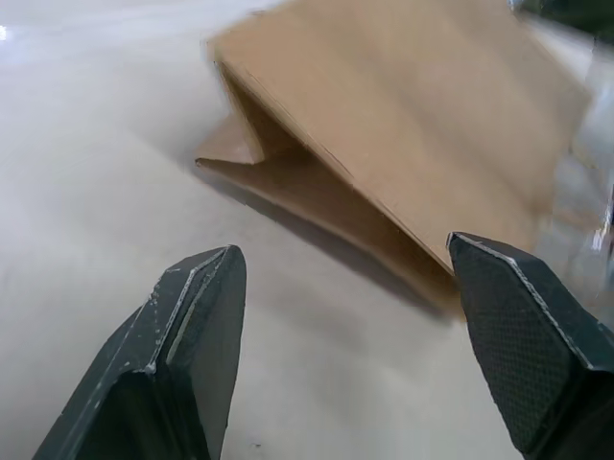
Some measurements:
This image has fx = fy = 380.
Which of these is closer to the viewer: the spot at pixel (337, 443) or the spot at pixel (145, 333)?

The spot at pixel (145, 333) is closest.

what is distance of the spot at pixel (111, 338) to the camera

Looks like 6.1 cm.

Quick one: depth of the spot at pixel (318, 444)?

The spot at pixel (318, 444) sits about 10.6 cm away.

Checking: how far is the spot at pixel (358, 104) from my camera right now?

Roughly 14.2 cm from the viewpoint.

